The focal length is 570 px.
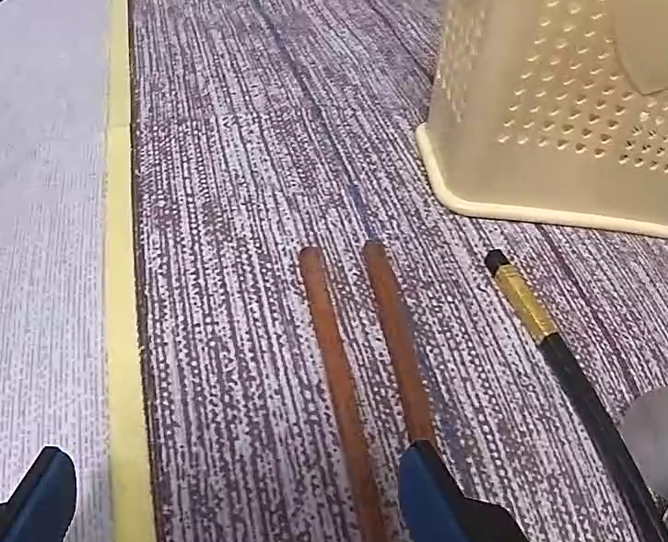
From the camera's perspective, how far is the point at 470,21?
187 mm

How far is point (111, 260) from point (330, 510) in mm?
111

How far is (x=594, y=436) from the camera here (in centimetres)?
16.3

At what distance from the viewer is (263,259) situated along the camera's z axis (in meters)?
0.193

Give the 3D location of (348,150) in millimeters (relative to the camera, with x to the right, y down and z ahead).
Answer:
(7, -52, 243)

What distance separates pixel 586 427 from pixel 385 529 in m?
0.076

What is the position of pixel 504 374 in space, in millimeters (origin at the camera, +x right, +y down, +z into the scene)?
(56, 33, 175)

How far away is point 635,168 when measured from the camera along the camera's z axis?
212mm

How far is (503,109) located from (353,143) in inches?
3.07

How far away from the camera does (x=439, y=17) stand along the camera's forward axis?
1.213ft

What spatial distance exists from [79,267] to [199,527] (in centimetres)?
10.0

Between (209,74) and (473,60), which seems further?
(209,74)

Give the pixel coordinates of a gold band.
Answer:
[525,303]

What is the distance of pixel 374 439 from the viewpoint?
0.154 meters

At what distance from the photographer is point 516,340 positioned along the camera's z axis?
186mm

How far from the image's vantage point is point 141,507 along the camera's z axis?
130mm

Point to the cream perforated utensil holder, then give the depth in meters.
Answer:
(605, 55), 0.172 meters

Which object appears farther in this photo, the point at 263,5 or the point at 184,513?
the point at 263,5

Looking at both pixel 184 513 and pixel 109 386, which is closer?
pixel 184 513
